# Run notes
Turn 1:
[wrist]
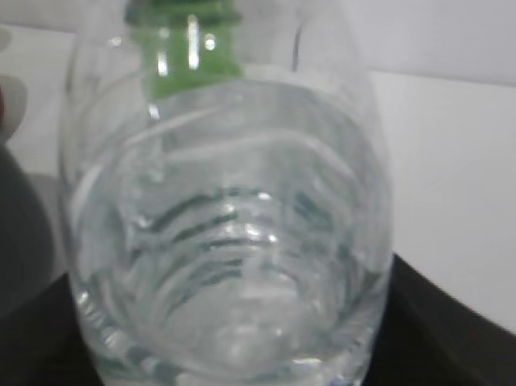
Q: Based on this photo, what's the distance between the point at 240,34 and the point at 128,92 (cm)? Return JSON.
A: {"answer_cm": 8.4}
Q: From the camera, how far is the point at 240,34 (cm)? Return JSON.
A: {"answer_cm": 30.0}
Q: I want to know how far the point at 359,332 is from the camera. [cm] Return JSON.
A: {"answer_cm": 10.8}
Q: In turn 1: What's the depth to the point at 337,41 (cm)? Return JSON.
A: {"answer_cm": 29.3}
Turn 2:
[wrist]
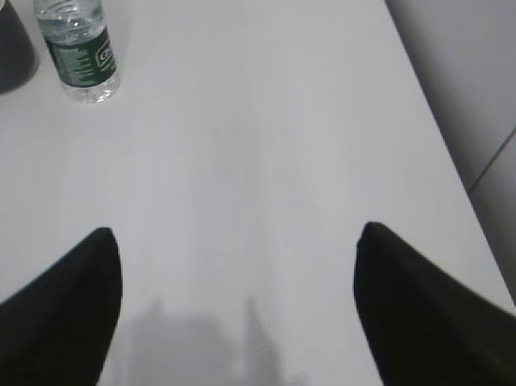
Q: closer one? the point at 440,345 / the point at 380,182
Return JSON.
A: {"answer": "point at 440,345"}
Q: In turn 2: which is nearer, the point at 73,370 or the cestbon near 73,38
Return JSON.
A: {"answer": "point at 73,370"}
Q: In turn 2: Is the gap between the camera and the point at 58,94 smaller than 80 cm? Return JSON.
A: {"answer": true}
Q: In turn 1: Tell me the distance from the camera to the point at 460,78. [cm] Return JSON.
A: {"answer_cm": 28.5}
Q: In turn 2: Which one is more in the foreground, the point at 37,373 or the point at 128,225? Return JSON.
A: {"answer": "point at 37,373"}
